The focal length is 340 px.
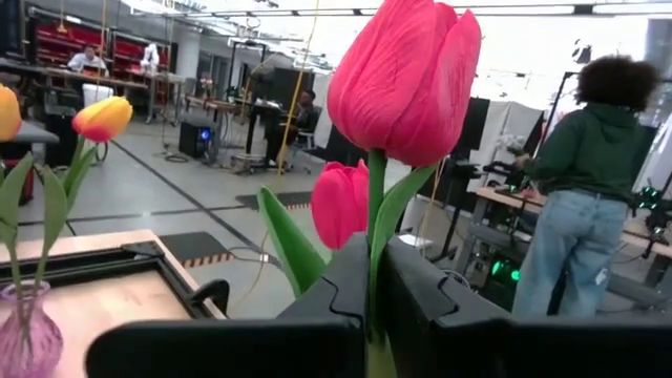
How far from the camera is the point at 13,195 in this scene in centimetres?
28.1

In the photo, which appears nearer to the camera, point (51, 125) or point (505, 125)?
point (51, 125)

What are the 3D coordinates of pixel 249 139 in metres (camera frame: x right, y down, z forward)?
(-1.334, -0.755, 4.945)

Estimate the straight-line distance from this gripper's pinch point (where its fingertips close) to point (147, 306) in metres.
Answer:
0.550

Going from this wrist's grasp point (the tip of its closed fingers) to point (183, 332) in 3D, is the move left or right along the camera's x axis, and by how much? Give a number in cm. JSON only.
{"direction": "left", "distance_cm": 2.6}

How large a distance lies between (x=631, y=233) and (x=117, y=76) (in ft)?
20.664

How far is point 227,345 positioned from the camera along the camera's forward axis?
0.034m

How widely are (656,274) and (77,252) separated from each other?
3039 mm

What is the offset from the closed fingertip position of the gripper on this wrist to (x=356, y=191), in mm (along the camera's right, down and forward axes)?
(-4, -18, 27)

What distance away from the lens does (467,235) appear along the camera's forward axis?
8.929ft

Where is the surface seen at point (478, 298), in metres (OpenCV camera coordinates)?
(0.026, 0.021, 0.065)

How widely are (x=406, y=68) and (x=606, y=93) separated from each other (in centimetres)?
183.9

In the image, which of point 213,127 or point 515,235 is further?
point 213,127

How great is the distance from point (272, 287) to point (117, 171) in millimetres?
2771

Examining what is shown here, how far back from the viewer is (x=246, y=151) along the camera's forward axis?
16.637ft

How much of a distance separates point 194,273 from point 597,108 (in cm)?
238.3

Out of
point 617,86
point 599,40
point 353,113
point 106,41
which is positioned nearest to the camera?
point 353,113

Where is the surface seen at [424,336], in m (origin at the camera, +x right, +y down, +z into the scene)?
(0.015, 0.026, 0.061)

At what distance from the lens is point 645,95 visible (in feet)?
4.721

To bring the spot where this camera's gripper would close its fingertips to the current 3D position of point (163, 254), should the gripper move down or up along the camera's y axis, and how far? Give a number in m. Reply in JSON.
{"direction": "down", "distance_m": 0.104}

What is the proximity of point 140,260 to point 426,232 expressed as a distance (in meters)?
3.031

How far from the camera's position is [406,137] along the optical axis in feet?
0.299

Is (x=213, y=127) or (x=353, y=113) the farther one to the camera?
(x=213, y=127)

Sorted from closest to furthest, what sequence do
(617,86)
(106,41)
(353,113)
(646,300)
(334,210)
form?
(353,113) → (334,210) → (617,86) → (646,300) → (106,41)

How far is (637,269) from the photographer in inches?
94.74

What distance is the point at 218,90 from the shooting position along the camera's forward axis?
5309mm

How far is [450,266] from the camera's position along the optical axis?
2951 millimetres
